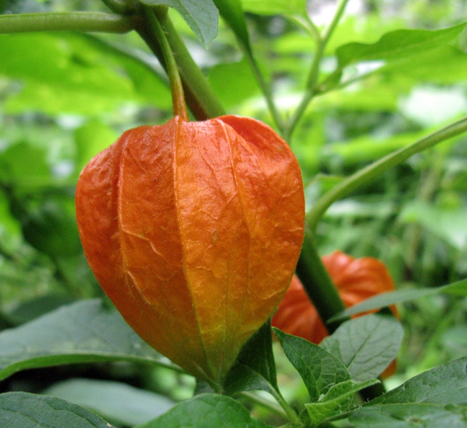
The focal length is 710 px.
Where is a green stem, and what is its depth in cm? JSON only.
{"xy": [168, 60], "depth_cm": 14.0}
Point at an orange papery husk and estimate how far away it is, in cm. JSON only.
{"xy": [194, 233], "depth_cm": 12.9}
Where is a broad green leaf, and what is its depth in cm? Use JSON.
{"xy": [365, 345], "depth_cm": 14.7}
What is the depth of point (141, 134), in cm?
14.1
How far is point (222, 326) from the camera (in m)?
0.133
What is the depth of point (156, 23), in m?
0.140
